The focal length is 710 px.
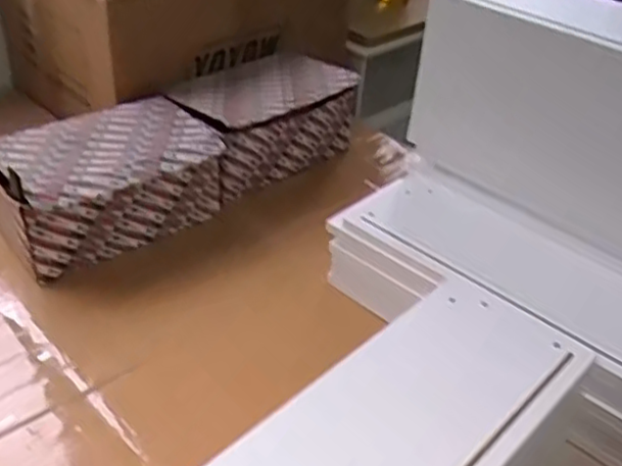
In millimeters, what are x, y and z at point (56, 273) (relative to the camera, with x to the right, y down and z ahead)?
(-280, 45, 788)

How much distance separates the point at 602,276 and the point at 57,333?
1.964ft

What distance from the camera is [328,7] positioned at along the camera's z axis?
1.14m

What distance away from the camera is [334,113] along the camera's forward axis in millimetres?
1015

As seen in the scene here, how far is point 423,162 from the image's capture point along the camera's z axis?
83.4 cm

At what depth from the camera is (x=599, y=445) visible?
64.0 centimetres

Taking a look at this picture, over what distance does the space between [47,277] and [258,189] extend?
0.31 metres

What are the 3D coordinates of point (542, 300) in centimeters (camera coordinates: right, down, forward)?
(25.5, 7.4, 77.9)

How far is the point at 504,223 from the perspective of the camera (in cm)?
78.9

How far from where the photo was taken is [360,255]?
29.82 inches

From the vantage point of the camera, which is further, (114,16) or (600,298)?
(114,16)

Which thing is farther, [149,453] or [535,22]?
[149,453]

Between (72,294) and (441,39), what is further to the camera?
(72,294)

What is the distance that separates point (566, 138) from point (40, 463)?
606mm

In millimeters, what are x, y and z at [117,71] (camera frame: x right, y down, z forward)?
(-247, -206, 914)

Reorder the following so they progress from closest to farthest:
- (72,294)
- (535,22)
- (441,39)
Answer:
(535,22) < (441,39) < (72,294)

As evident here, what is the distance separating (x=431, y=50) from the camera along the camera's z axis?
30.47 inches

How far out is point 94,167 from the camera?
2.581 ft

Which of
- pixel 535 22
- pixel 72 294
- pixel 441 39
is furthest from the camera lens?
pixel 72 294

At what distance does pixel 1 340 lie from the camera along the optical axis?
2.391ft

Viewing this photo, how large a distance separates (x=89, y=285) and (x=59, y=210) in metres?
0.15

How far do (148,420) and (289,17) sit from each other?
0.63 metres

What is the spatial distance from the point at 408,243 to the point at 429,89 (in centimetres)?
18.8
